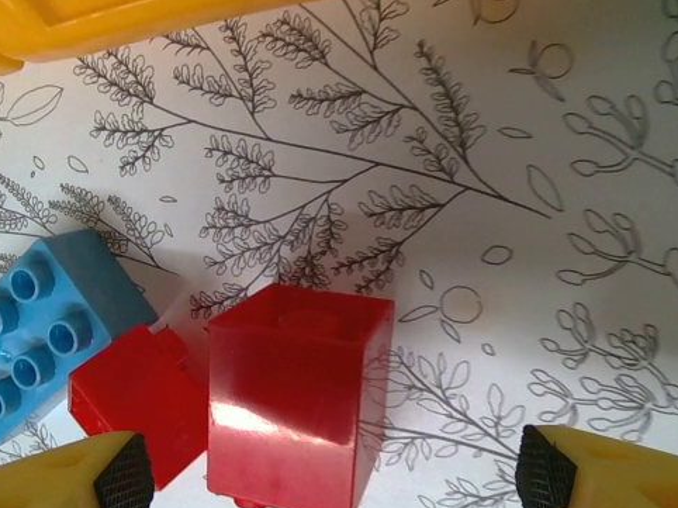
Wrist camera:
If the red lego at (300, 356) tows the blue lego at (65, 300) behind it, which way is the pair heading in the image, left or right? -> right
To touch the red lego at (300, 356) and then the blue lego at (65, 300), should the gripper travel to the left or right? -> left
